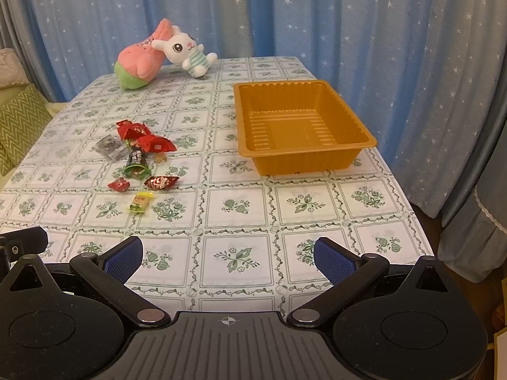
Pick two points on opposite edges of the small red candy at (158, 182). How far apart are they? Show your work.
Actual size ≈ 5.2 cm
Edge pixels: (144, 183), (176, 182)
Size in pixels = √((176 - 144)² + (183 - 182)²) = 32 px
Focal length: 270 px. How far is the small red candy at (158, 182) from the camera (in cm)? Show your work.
Depth = focal length × actual size / size in pixels = 270 × 5.2 / 32 = 43.9 cm
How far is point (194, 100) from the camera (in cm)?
64.0
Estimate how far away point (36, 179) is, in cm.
45.9
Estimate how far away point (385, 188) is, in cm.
36.8
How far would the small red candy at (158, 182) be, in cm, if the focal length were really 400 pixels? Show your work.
Depth = focal length × actual size / size in pixels = 400 × 5.2 / 32 = 65.0 cm
